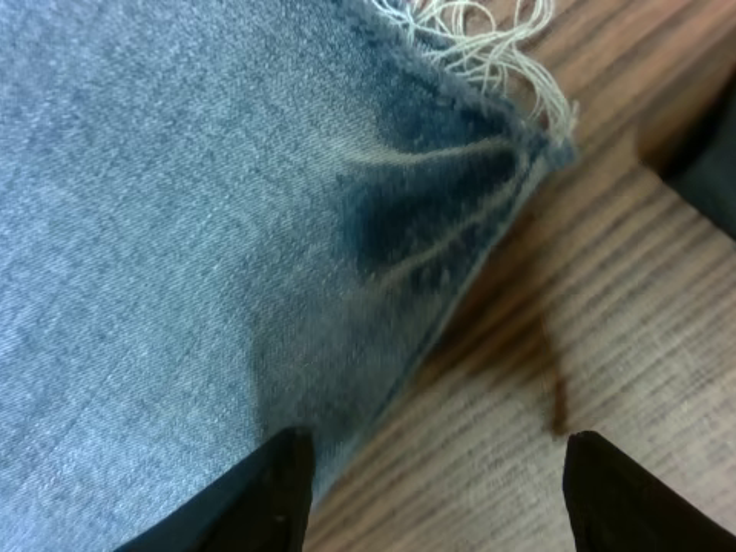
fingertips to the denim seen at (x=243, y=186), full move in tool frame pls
3.7 centimeters left, 4.7 centimeters up, 2.0 centimeters forward

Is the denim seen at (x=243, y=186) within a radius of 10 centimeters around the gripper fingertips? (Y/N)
Y

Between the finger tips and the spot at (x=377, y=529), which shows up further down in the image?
the spot at (x=377, y=529)

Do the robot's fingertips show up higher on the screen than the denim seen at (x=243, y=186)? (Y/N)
N

